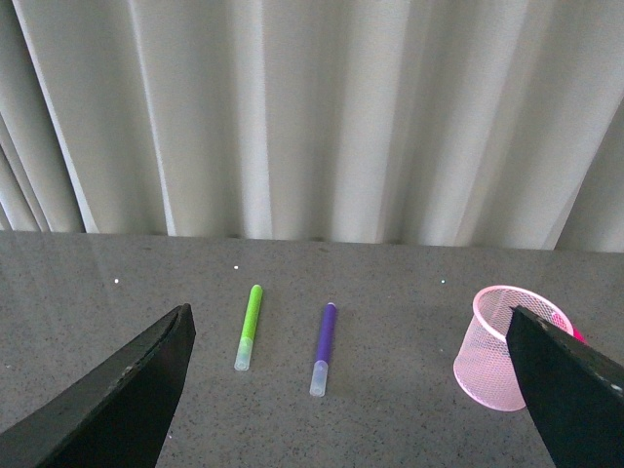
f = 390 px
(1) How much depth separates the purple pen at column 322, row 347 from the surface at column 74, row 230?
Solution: 20.6 centimeters
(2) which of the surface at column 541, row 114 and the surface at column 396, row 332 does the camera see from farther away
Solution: the surface at column 541, row 114
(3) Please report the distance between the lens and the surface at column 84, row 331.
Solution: 46.5 centimeters
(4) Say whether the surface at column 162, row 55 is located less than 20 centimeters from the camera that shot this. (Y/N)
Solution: N
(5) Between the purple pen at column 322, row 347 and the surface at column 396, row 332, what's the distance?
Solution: 10.0 centimeters
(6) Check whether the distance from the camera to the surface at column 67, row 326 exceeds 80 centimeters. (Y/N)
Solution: N
